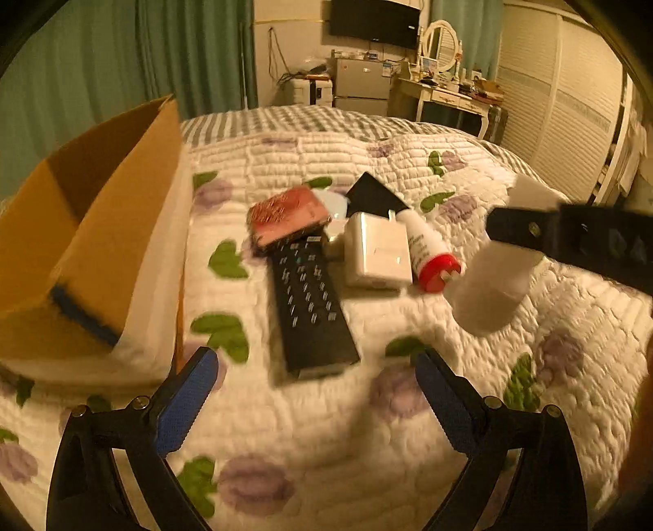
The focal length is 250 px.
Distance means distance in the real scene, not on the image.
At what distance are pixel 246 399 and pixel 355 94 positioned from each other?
180.4 cm

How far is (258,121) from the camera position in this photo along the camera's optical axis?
30.3cm

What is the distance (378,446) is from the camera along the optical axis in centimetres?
11.8

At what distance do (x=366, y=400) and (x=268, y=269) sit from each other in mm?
122

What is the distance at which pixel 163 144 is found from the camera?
0.428ft

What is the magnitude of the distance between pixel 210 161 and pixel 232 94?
1.915 m

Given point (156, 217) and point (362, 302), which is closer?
point (156, 217)

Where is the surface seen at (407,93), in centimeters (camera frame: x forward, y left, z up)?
(145.0, -70.5, 143.6)

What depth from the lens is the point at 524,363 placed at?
12.6 centimetres

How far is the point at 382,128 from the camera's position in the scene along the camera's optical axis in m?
0.375

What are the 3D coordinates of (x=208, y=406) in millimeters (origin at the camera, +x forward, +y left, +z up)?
(126, 63, -75)

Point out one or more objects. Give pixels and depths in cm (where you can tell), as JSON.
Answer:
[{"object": "open cardboard box", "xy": [93, 228]}, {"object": "black remote", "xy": [310, 302], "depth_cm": 16.0}]

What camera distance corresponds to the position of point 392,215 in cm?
20.8

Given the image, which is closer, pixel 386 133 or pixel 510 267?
pixel 510 267

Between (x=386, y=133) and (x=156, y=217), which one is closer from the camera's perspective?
(x=156, y=217)

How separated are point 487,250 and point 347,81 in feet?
5.655

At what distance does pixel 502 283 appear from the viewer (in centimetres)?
9.8

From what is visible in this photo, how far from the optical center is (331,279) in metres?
0.179
